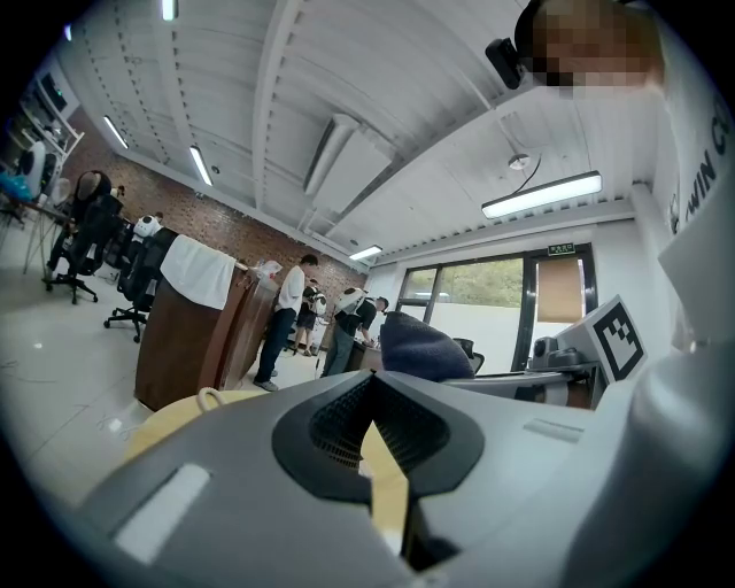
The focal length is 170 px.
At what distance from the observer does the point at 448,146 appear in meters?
1.239

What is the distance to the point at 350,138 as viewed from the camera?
4.393 feet

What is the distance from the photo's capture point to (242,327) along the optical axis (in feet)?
2.965

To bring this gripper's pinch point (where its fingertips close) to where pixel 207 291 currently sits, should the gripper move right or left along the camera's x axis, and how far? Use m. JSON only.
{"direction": "left", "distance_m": 0.662}

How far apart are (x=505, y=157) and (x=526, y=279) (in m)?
1.507

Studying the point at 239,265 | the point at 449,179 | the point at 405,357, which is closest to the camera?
the point at 405,357

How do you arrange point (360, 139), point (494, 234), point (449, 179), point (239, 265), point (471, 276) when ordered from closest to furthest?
point (239, 265)
point (360, 139)
point (449, 179)
point (494, 234)
point (471, 276)

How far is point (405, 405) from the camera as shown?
7.5cm

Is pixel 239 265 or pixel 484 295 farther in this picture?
pixel 484 295

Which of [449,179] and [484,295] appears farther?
[484,295]

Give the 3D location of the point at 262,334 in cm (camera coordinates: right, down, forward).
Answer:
(-107.7, 48.4, 157.4)

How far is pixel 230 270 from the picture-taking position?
615 millimetres

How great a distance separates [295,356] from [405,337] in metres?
3.239

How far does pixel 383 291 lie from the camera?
160.55 inches

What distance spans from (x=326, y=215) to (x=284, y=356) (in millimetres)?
2670

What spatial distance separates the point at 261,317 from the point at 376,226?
259.6 cm

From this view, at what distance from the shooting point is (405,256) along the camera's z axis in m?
3.575

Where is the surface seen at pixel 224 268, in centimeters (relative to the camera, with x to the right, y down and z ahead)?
(-60.0, -8.1, 59.9)

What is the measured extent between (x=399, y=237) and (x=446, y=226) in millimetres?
998

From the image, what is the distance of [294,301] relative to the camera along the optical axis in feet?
5.721

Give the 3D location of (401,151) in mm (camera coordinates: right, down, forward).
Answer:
(369, -1506, 1593)

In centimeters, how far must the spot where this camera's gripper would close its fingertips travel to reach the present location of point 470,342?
164.8

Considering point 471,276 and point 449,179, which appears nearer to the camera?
point 449,179

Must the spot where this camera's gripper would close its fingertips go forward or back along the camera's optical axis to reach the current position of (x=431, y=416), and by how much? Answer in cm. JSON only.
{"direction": "back", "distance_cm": 4.9}

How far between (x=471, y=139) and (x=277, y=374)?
3.291 meters

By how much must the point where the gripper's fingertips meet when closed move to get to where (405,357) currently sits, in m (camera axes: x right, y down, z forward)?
(0.025, 0.008, 0.031)

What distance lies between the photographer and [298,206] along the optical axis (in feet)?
10.570
